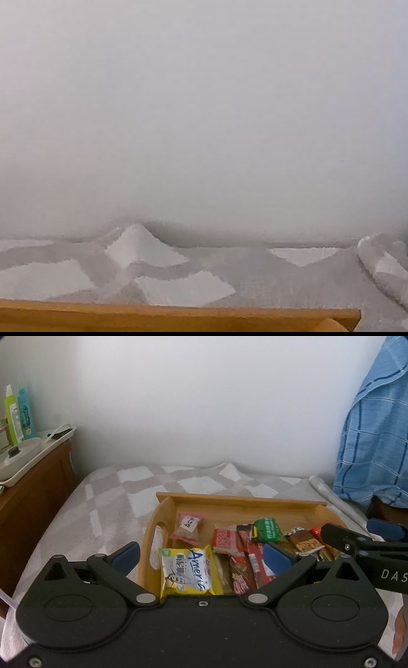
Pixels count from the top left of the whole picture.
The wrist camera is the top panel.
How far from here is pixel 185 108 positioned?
1.621 ft

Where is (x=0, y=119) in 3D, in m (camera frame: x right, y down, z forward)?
(-0.231, -0.060, 0.504)

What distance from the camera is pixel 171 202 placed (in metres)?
0.531

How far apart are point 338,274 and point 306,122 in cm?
15.9

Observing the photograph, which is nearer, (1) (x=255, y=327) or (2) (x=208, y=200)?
(1) (x=255, y=327)

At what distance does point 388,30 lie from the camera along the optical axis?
1.462 ft

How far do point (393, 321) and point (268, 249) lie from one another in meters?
0.178

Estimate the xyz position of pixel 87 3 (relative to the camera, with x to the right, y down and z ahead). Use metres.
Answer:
(-0.114, -0.173, 0.459)

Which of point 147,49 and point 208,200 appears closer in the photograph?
point 147,49

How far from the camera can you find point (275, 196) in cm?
52.1

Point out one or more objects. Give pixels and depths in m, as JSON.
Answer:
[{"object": "wooden tray", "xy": [137, 312], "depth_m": 0.334}]

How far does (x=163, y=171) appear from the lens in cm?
51.9

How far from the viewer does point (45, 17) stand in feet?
1.525

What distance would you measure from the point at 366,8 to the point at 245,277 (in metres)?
0.299

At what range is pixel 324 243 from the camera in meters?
0.533

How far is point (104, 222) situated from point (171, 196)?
0.283 ft

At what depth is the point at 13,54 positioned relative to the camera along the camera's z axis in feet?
1.573

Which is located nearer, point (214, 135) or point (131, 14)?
point (131, 14)
